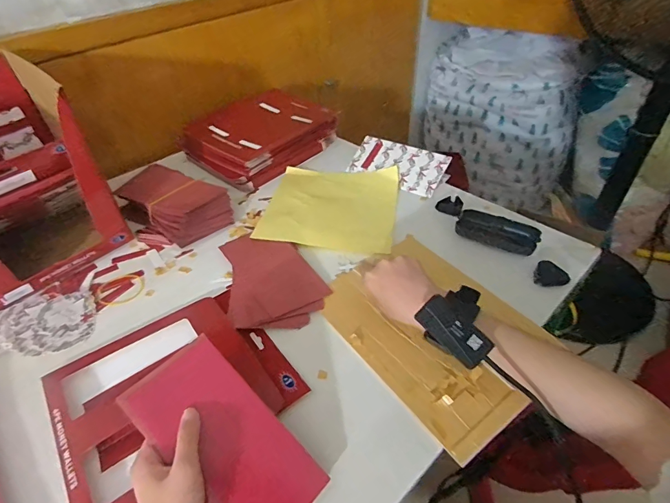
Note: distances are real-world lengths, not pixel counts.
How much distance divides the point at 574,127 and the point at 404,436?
1.256m

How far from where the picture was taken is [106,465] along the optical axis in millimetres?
373

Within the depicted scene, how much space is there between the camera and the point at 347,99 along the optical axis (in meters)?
1.313

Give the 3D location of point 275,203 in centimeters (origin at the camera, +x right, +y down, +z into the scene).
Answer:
(-10.4, -8.3, 68.0)

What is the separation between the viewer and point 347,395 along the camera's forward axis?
0.425 m

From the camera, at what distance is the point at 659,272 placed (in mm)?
1298

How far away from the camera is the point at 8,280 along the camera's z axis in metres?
0.498

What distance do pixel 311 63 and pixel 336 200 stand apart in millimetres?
559

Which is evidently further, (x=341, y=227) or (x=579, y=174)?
(x=579, y=174)

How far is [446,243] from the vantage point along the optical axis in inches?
23.59

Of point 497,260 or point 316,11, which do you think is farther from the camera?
point 316,11

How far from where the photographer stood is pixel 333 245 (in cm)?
59.8

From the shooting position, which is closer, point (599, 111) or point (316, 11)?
point (316, 11)

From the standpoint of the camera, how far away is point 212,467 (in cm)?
33.3

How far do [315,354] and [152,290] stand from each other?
0.842 feet

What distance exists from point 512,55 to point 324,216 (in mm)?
1037

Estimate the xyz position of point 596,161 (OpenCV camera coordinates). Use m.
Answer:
(0.811, -0.279, 1.275)

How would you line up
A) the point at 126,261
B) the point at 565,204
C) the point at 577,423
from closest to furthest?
1. the point at 577,423
2. the point at 126,261
3. the point at 565,204

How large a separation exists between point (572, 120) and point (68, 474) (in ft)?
4.838

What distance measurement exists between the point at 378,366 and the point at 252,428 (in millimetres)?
156

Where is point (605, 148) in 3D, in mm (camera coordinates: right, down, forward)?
(816, -312, 1239)

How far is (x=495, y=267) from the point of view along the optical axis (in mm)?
563

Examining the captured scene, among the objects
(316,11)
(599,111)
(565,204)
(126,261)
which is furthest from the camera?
(565,204)
